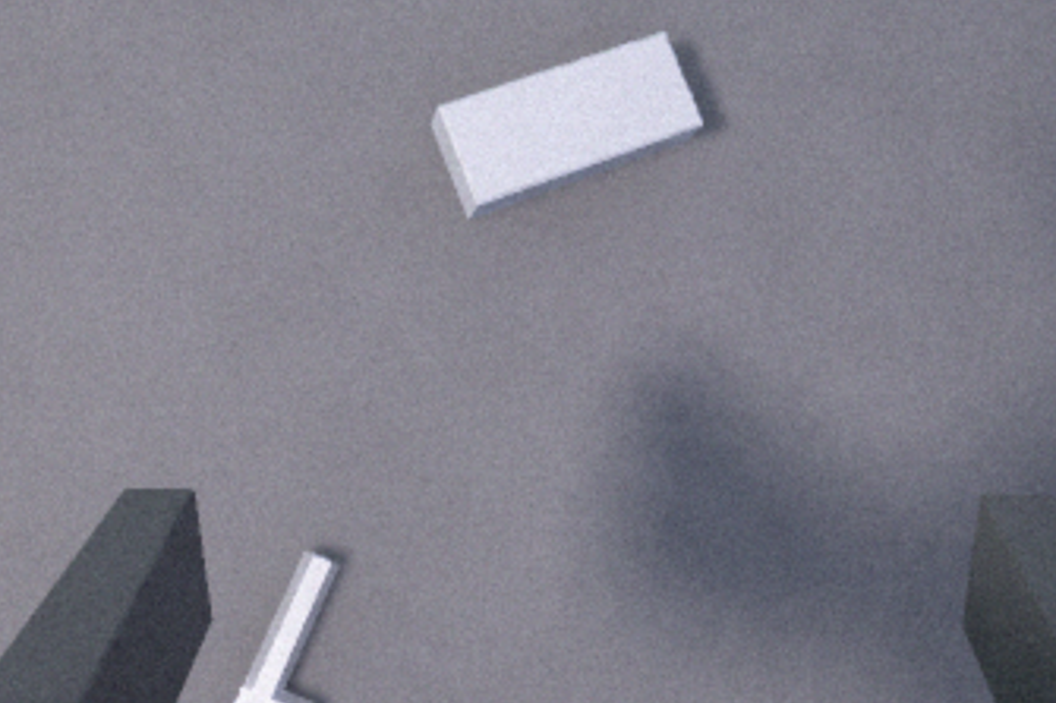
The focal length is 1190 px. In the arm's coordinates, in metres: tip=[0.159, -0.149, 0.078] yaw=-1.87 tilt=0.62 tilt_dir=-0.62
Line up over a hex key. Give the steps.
Hex key: at (285, 650)
Going straight down, the gripper lands at: (442, 516)
Error right in the image: about -0.032 m
Error up in the image: about -0.026 m
Image right, in the arm's axes = (cos(yaw), sin(yaw)) = (cos(-1.87), sin(-1.87)) = (-0.295, -0.956)
Image up, in the arm's axes = (-sin(yaw), cos(yaw)) = (0.956, -0.295)
Move = error right * image right + error up * image up = -0.032 * (-0.295, -0.956) + (-0.026) * (0.956, -0.295) = (-0.015, 0.038) m
Target = tip + move = (0.159, -0.149) + (-0.015, 0.038) = (0.144, -0.111) m
Length of the move = sqrt((-0.015)^2 + 0.038^2) = 0.041 m
Lined up to begin with (within 0.02 m)? 0.041 >= 0.02, so no
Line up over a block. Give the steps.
Block: at (565, 124)
Going straight down, the gripper lands at: (442, 516)
Error right in the image: about 0.023 m
Error up in the image: about 0.086 m
Image right, in the arm's axes = (cos(yaw), sin(yaw)) = (cos(-1.87), sin(-1.87)) = (-0.295, -0.956)
Image up, in the arm's axes = (-sin(yaw), cos(yaw)) = (0.956, -0.295)
Move = error right * image right + error up * image up = 0.023 * (-0.295, -0.956) + 0.086 * (0.956, -0.295) = (0.075, -0.047) m
Target = tip + move = (0.159, -0.149) + (0.075, -0.047) = (0.234, -0.196) m
Length of the move = sqrt(0.075^2 + (-0.047)^2) = 0.089 m
Lined up to begin with (within 0.02 m)? 0.089 >= 0.02, so no
